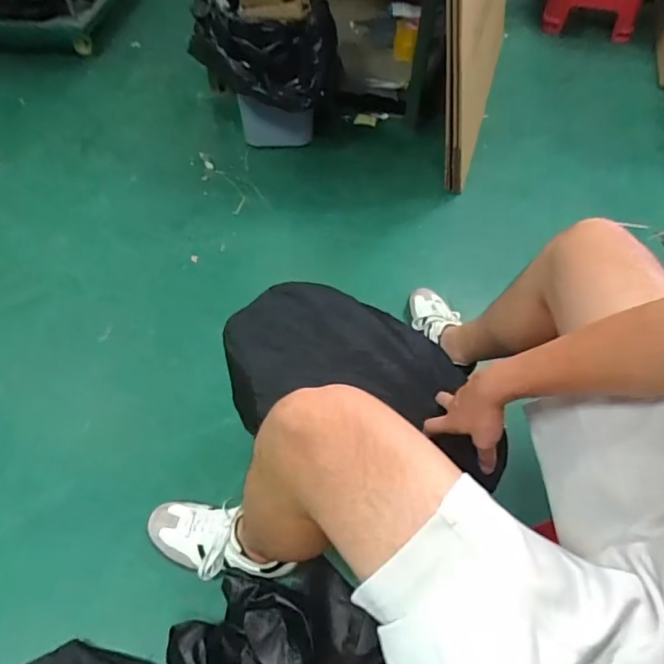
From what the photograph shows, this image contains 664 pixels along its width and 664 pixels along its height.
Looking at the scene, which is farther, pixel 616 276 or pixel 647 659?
pixel 616 276

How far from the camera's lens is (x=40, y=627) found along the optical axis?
79.8 cm

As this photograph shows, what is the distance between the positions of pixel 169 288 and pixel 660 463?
1.05 metres

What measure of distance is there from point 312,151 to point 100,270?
781 millimetres

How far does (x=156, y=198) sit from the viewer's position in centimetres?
139.9

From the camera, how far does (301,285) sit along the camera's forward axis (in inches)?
33.15

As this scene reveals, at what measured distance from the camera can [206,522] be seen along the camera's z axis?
81.5 centimetres

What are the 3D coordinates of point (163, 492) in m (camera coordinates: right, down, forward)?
(-0.319, 0.301, 0.920)

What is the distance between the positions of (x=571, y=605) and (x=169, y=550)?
64.3cm

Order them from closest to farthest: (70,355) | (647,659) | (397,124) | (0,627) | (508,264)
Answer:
(647,659), (0,627), (70,355), (508,264), (397,124)

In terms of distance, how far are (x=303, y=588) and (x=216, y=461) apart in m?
0.29

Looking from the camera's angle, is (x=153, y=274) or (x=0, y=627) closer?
(x=0, y=627)

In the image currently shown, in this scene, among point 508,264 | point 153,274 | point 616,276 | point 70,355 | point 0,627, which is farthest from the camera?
point 508,264

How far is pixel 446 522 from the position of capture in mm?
381

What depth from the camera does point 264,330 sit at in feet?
2.52

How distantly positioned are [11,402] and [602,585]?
3.430 ft

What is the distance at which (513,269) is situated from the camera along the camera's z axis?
4.330 feet

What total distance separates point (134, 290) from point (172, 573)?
648 millimetres

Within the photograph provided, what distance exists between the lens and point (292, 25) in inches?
48.68

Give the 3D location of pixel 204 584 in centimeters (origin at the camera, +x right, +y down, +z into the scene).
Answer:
(-21.0, 41.6, 81.2)

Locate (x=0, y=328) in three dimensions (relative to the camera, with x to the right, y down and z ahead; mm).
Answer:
(-728, -8, 1054)

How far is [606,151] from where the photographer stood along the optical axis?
4.748 ft

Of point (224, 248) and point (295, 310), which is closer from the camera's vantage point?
point (295, 310)
